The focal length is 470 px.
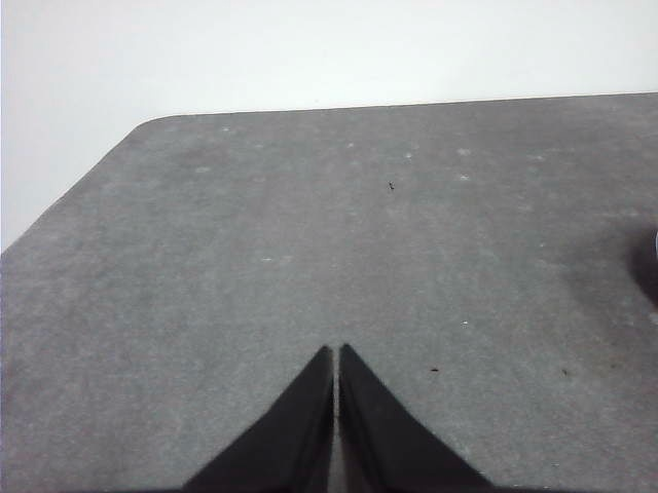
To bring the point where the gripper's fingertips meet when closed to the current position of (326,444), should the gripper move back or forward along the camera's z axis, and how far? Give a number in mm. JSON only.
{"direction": "back", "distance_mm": 17}

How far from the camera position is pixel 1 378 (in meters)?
0.28

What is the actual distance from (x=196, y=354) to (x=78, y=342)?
0.08 m

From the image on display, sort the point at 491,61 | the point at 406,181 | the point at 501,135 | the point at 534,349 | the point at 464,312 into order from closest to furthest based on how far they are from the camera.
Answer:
the point at 534,349 < the point at 464,312 < the point at 406,181 < the point at 501,135 < the point at 491,61

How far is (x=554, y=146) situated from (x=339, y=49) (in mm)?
319

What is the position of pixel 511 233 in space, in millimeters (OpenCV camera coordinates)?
(146, -11, 391)

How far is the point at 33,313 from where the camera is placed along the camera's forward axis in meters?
0.33

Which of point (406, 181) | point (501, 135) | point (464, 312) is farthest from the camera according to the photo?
point (501, 135)

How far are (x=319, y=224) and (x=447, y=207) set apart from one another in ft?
0.40

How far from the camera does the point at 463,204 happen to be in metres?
0.44

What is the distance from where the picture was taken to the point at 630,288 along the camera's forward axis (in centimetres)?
32.4

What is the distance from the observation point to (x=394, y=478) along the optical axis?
6.8 centimetres

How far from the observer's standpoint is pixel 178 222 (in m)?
0.43

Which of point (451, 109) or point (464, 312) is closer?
point (464, 312)

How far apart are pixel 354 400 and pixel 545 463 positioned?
175 millimetres

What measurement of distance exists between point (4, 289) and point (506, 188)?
0.44 m

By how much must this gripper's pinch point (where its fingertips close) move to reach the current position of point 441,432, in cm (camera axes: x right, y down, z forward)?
(5.2, 6.4, 11.3)

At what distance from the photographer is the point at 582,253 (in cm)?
36.2

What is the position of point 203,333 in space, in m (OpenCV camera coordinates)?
(-0.087, 0.056, 0.305)

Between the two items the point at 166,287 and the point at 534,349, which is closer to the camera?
the point at 534,349

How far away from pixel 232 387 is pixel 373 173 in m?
0.31

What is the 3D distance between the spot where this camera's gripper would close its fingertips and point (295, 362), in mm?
164

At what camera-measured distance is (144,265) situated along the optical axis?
376 millimetres

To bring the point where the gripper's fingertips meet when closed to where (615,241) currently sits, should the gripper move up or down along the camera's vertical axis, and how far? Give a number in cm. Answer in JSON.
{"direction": "up", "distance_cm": 3.4}

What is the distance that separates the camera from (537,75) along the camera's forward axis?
2.262ft

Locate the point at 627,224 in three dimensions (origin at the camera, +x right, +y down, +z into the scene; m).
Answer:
(0.244, -0.019, 0.394)
